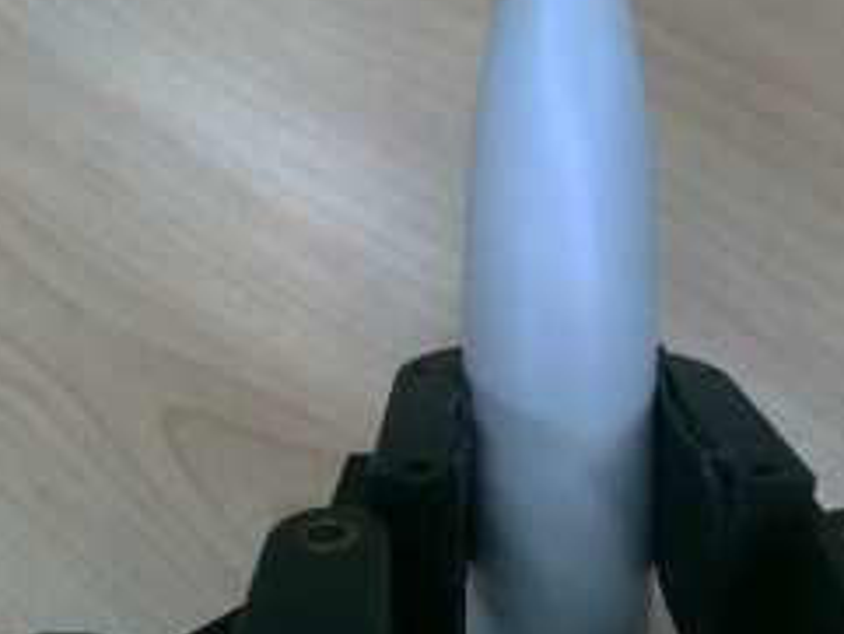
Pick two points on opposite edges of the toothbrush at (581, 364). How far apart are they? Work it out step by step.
True size ≈ 2.3 cm
Edges: (464, 364), (653, 364)
Size in the image = 653 - 464 = 189 px
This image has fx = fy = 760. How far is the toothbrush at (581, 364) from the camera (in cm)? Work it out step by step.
Depth = focal length · true size / size in the image = 760 · 2.3 / 189 = 9.2 cm
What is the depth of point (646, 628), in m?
0.097
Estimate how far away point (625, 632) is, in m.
0.093
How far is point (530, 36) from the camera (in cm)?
9.1
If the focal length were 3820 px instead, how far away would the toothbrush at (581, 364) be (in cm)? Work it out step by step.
Depth = focal length · true size / size in the image = 3820 · 2.3 / 189 = 46.5 cm
